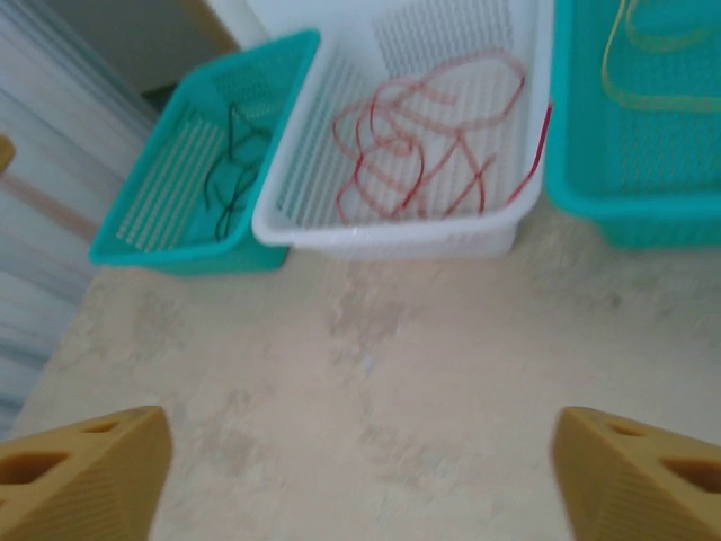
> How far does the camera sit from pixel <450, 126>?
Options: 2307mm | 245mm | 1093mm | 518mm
518mm
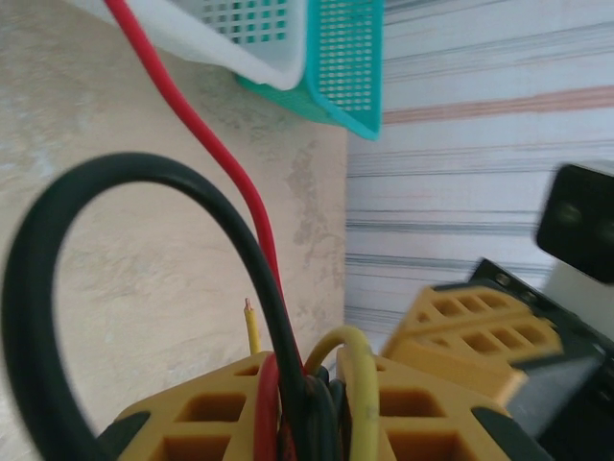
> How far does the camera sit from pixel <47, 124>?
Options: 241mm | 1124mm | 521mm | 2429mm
241mm
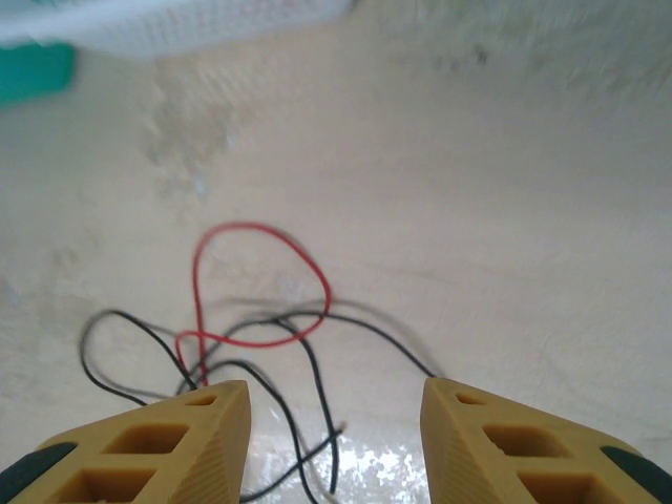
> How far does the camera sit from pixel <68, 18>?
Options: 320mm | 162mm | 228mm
228mm
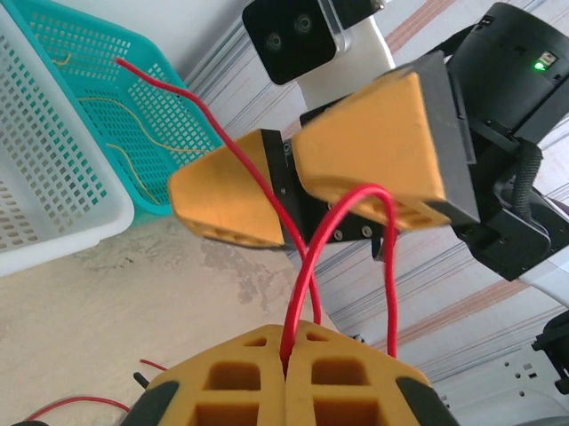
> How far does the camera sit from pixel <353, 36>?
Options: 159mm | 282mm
159mm
